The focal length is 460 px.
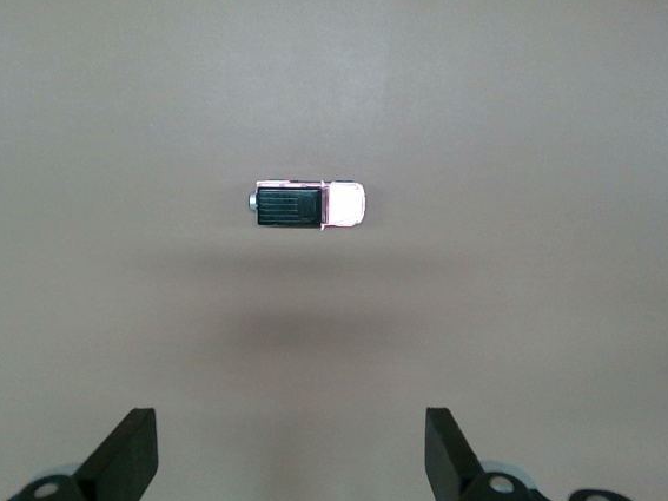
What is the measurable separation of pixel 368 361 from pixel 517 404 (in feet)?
0.688

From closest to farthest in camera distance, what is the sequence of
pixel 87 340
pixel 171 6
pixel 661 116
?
1. pixel 171 6
2. pixel 661 116
3. pixel 87 340

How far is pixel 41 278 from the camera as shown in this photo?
0.558 metres

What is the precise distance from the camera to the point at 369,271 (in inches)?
22.34

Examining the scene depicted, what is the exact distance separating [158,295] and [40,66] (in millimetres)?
294

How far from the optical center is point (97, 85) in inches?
19.92

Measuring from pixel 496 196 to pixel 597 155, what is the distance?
0.411ft

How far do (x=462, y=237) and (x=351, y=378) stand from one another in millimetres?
230

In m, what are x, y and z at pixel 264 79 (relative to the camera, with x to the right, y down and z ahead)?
(-0.079, -0.193, 0.509)

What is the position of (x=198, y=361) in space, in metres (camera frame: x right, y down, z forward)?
(-0.176, 0.143, 0.587)

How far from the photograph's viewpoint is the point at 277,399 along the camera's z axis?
1.974ft

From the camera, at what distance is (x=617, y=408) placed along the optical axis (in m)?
0.617

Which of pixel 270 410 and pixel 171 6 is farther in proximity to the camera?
pixel 270 410

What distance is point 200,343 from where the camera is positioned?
582 mm

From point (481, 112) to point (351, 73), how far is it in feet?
0.508

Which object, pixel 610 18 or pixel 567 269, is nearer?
pixel 610 18

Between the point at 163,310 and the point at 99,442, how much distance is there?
214 millimetres

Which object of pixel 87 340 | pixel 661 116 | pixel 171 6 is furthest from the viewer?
pixel 87 340

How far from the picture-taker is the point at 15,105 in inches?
20.04

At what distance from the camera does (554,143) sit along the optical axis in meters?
0.534

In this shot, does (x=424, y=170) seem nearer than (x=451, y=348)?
Yes

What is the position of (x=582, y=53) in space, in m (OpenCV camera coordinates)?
(0.277, -0.220, 0.511)

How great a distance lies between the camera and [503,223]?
55.6cm
